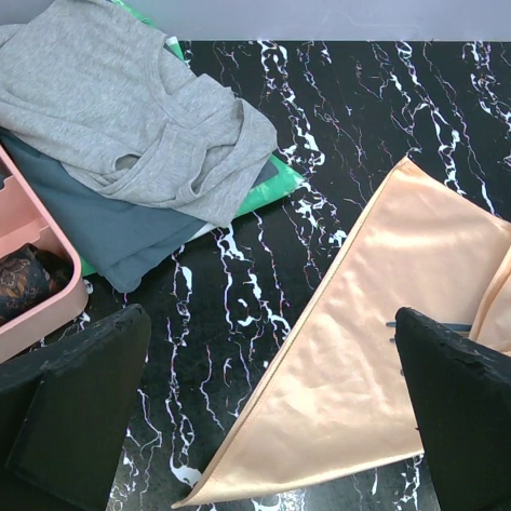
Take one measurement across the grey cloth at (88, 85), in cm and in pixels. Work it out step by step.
Physical size ≈ 32.0 cm
Opposite edges: (1, 27), (246, 191)
Size in pixels = √((246 - 1)² + (191 - 27)²) = 295 px
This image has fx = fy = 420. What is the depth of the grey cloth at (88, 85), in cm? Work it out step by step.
Distance = focal length × physical size / size in pixels = 420 × 32.0 / 295 = 45.6 cm
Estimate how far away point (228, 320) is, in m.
0.43
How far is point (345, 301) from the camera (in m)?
0.47
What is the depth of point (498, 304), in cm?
50.2
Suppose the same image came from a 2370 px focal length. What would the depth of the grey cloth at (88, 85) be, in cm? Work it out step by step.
Distance = focal length × physical size / size in pixels = 2370 × 32.0 / 295 = 257.1 cm
